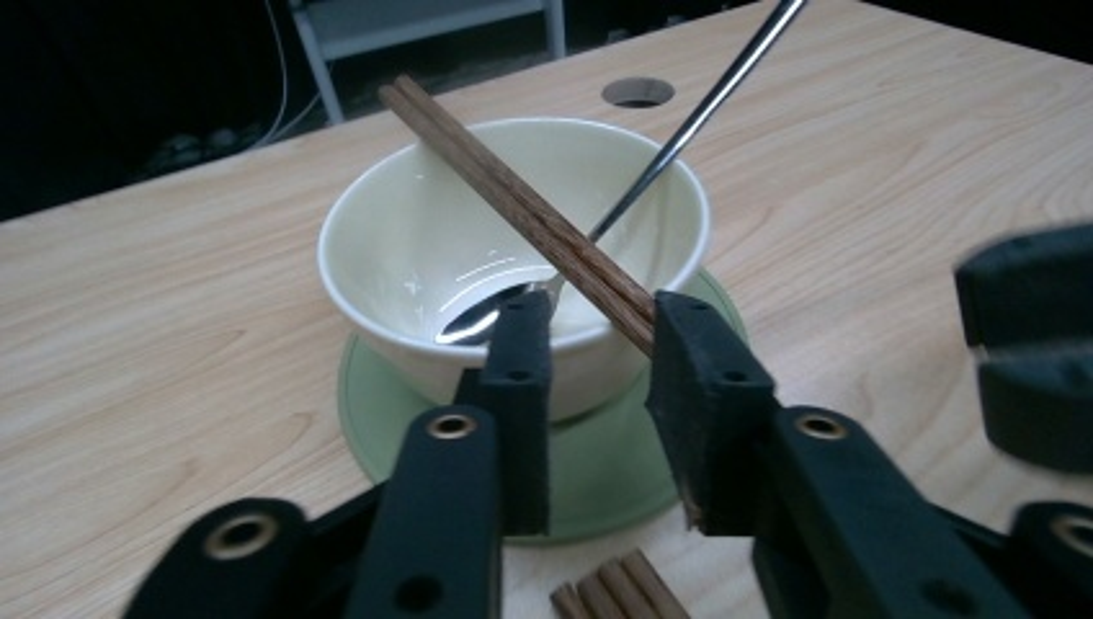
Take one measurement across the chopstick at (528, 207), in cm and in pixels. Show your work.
Actual size ≈ 1.2 cm
Edges: (511, 225), (540, 196)
Size in the image = sqrt((540 - 511)^2 + (225 - 196)^2) = 41 px
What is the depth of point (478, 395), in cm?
7.6
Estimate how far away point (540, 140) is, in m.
0.221
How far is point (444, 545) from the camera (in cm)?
5.2
